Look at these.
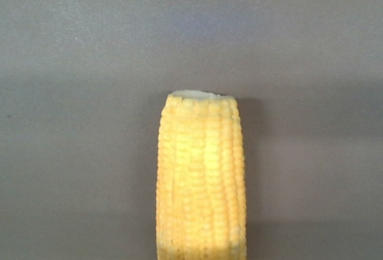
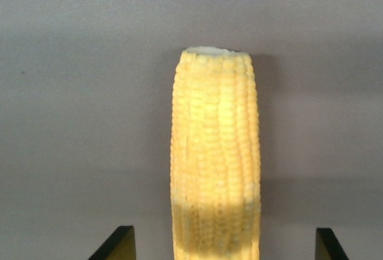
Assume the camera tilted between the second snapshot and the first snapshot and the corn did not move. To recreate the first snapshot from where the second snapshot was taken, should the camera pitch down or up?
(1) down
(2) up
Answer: (2) up
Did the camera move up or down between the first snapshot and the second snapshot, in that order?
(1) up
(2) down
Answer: (2) down
